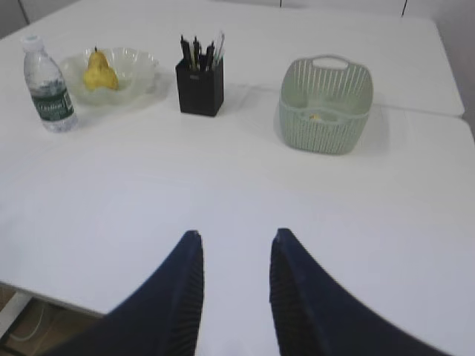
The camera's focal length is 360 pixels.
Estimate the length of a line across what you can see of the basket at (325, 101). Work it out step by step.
Actual size ≈ 15.6 cm
Edges: (280, 94), (368, 112)
Size in the image = √((368 - 280)² + (112 - 94)²) = 90 px
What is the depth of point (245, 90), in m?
0.807
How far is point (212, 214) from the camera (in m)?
0.530
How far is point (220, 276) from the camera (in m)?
0.454
